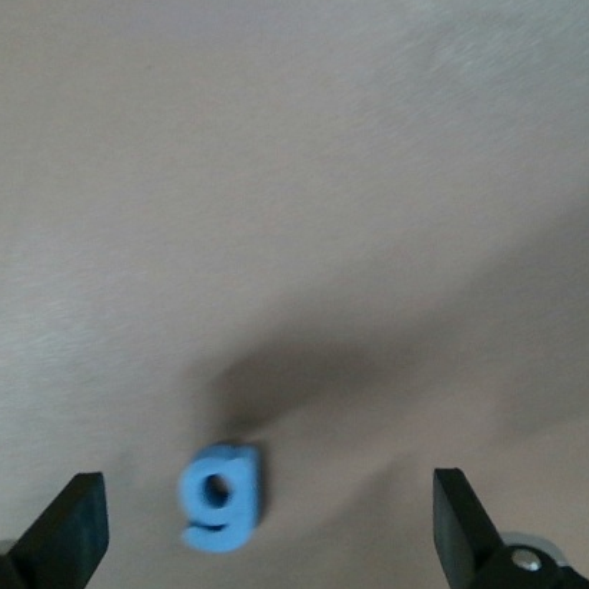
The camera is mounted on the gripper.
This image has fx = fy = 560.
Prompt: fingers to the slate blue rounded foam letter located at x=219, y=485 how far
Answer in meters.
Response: ~0.03 m

